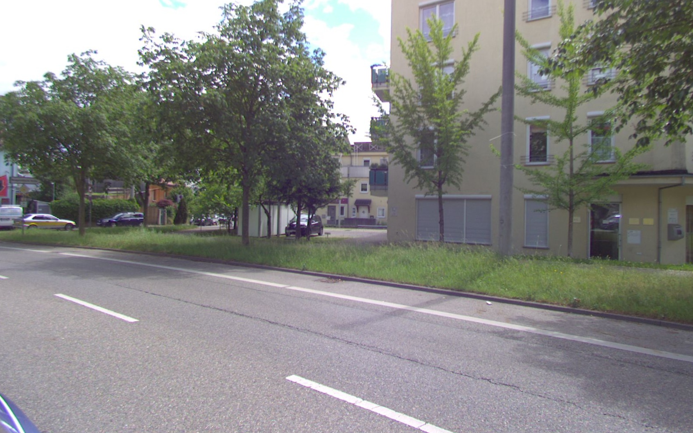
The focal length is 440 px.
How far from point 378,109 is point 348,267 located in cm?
689

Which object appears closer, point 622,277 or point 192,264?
point 622,277

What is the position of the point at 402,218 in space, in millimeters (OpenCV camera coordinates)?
(2672, 101, 20612)

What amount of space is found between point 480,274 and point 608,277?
239 centimetres

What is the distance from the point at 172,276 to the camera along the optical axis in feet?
32.8

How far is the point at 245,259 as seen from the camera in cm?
1294

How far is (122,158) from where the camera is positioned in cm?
2008

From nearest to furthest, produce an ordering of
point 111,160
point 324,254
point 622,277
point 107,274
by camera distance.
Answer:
point 622,277 < point 107,274 < point 324,254 < point 111,160

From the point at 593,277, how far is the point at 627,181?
26.2 feet

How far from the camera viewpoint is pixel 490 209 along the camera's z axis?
1840 cm

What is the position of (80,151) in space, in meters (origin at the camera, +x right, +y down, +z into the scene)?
(-14.13, -3.35, 23.49)

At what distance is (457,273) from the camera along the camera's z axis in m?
9.25

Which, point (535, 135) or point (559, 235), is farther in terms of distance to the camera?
point (535, 135)

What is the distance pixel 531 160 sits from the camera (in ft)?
57.4

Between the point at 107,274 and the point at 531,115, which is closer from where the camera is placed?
the point at 107,274

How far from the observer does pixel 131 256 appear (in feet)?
50.1

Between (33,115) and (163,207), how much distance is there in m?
32.3

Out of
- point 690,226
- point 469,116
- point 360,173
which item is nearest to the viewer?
point 690,226

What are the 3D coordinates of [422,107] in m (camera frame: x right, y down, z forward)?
(2.90, -4.05, 16.41)

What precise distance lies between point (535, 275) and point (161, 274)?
27.5ft

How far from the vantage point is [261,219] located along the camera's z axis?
26.5 metres

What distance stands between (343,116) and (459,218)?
754cm

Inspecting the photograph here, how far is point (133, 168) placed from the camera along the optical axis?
20.6m
